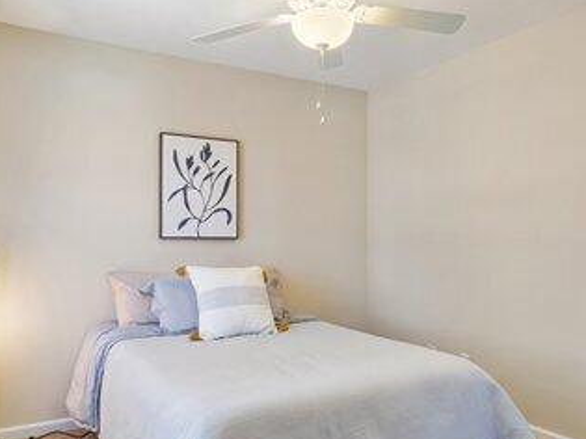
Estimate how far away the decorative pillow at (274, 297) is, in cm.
347.3
